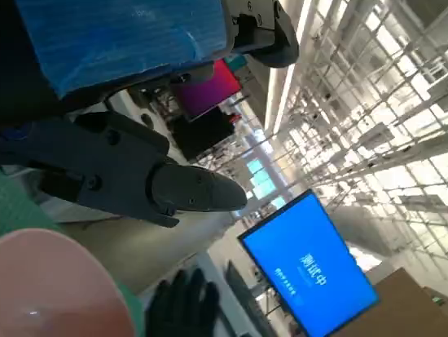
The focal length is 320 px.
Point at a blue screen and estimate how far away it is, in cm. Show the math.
Pixel: (309, 272)
Endpoints: (275, 291), (345, 244)
Span in pixels = sqrt((345 - 275)^2 + (291 - 244)^2) = 84 px
True span ≈ 30.8 cm
Depth = focal length * true span / span in pixels = 320 * 30.8 / 84 = 117.3 cm
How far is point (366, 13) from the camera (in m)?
3.438
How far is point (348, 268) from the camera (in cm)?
117.2
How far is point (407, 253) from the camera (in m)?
4.785
